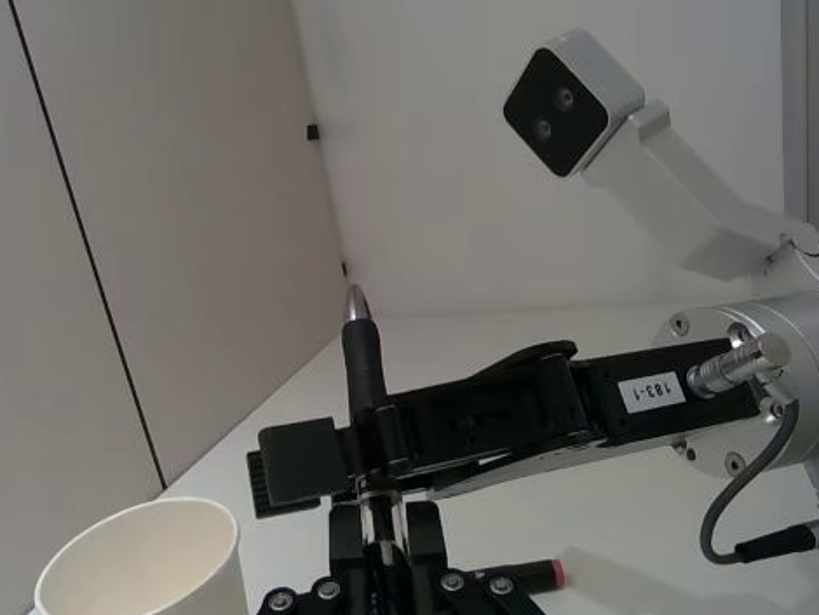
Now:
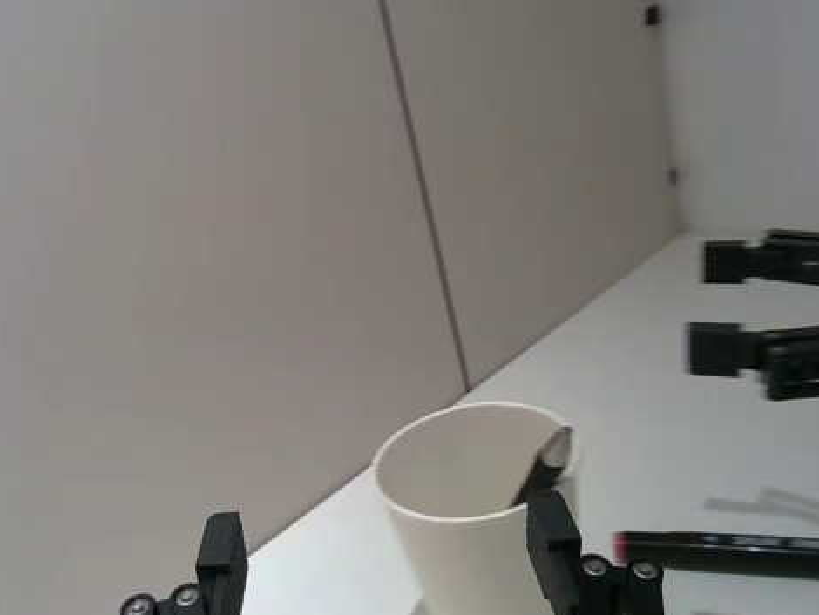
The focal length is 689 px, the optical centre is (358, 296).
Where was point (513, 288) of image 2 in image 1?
[201, 382]
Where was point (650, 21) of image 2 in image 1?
[311, 137]
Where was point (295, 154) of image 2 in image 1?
out of view
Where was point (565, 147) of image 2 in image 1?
[242, 247]
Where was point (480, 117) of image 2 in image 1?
[156, 222]
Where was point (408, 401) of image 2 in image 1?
[96, 509]
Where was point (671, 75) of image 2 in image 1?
[334, 183]
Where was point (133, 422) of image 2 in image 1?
out of view
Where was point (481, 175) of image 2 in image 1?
[161, 276]
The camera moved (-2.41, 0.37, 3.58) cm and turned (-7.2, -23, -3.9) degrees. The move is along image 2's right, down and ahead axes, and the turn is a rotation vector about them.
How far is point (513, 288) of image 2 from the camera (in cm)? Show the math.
Same point in image 1: (201, 382)
Lens distortion: small
With the camera's turn undone = (201, 382) rotated by (7.2, 23, 3.9) degrees = (479, 292)
Shift in x = 479 − 513 = -34 px
Pixels from centre = 479 − 358 = 121 px
Depth = (focal length × move right − pixels from centre × move ahead) ÷ shift = (689 × (-2.41) − 121 × 3.58) ÷ (-34) = (-1660.49 − 433.18) ÷ (-34) = -2093.67 ÷ (-34) = 61.6 cm
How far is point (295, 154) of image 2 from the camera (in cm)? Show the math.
Same point in image 1: out of view, so can't triangulate
Estimated depth ≈ 44.7 cm
